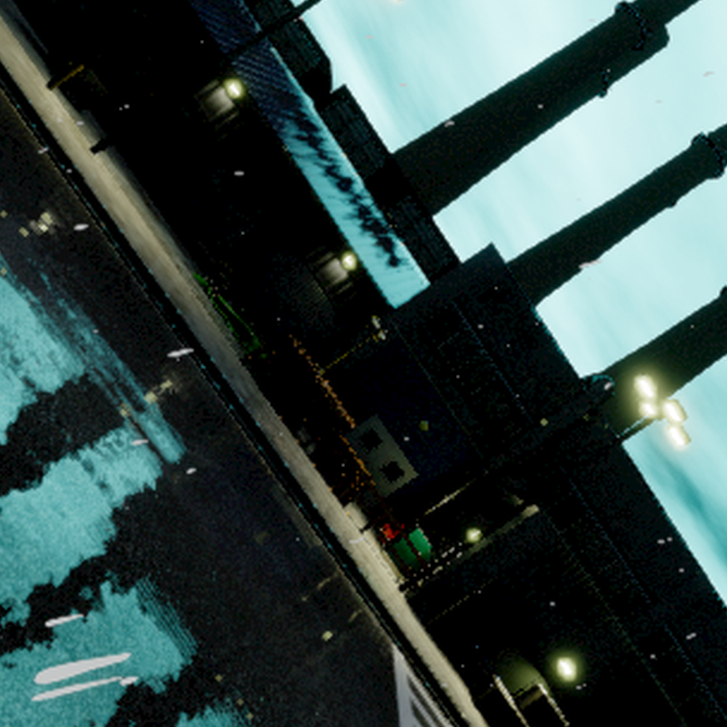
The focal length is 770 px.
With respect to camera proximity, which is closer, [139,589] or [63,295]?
[139,589]

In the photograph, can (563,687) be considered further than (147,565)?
Yes

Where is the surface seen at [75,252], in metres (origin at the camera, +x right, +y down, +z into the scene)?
(-5.02, -1.82, 14.28)

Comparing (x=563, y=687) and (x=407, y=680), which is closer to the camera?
(x=407, y=680)

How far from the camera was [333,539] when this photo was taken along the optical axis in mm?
18107

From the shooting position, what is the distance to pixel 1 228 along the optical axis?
11.1 meters

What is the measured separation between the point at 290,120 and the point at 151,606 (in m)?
30.7

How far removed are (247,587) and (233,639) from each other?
1.79 m

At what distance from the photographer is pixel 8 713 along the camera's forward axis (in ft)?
14.6

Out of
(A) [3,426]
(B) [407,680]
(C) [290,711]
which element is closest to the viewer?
(A) [3,426]

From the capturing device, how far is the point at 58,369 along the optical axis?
30.7 feet

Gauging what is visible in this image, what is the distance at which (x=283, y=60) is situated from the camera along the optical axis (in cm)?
4213

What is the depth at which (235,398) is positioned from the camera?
18316 millimetres

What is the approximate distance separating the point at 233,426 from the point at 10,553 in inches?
447

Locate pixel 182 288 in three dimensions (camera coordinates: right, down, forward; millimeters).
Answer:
(-4965, -1908, 22260)

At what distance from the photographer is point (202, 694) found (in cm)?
682

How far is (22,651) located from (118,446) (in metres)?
4.57

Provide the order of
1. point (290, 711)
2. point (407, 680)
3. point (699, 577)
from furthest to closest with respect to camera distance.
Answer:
point (699, 577) → point (407, 680) → point (290, 711)

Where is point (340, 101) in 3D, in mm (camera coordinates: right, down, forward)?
(-1019, -13109, 42119)

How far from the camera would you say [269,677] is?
8.63 metres

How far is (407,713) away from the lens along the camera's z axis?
13.9 m

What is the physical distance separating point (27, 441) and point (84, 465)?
916 mm

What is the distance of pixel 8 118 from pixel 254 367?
9081mm
